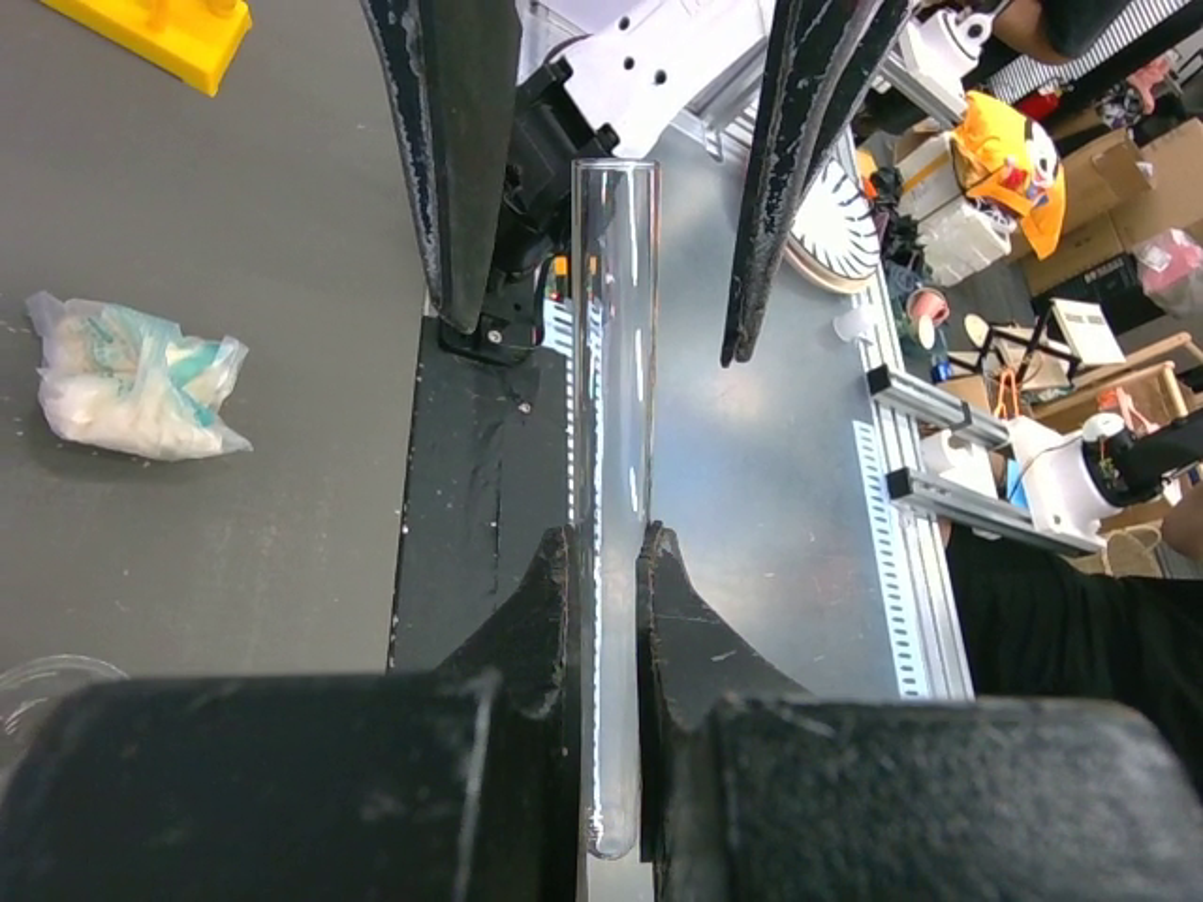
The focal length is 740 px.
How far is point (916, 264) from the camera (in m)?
2.773
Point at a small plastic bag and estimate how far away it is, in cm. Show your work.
Position in the image: (136, 386)
Edges: (122, 450), (151, 316)
Span in the image = sqrt((151 - 122)**2 + (450 - 316)**2) = 137 px
Actual span ~ 6.7 cm
Depth = focal length * actual span / span in the image = 740 * 6.7 / 137 = 36.2 cm
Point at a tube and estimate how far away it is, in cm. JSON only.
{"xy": [615, 192], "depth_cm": 12.5}
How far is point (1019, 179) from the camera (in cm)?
261.3
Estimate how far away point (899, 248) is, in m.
2.731
